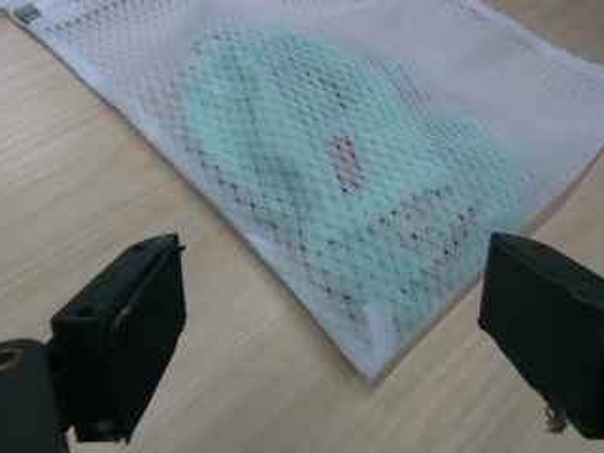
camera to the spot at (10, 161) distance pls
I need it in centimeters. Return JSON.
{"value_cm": 20.8}

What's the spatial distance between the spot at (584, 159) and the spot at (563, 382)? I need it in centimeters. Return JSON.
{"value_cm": 21.8}

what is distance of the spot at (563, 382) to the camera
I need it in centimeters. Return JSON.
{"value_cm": 7.2}

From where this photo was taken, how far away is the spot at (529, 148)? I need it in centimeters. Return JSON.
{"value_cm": 23.5}

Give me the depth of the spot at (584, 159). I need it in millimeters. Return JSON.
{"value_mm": 240}

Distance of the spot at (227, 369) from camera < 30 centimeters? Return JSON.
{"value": true}

